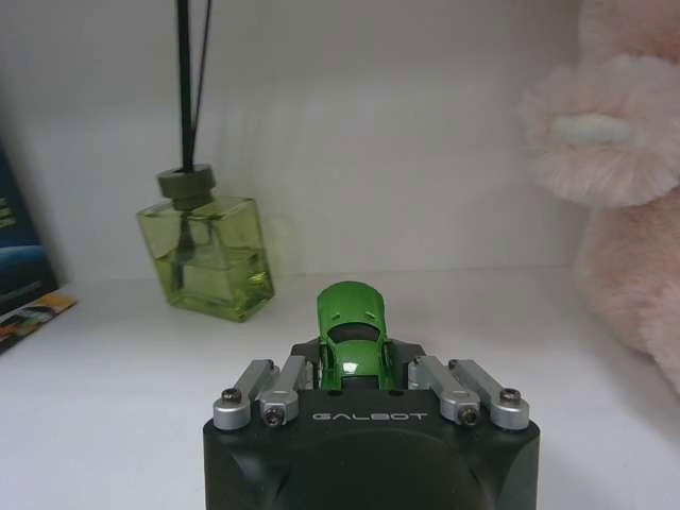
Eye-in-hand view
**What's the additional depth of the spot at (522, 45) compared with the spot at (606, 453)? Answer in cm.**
9.1

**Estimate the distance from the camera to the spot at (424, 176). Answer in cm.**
32.8

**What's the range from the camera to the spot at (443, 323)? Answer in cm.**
29.2

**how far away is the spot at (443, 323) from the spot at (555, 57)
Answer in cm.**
19.5

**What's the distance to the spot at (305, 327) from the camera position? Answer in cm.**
31.2

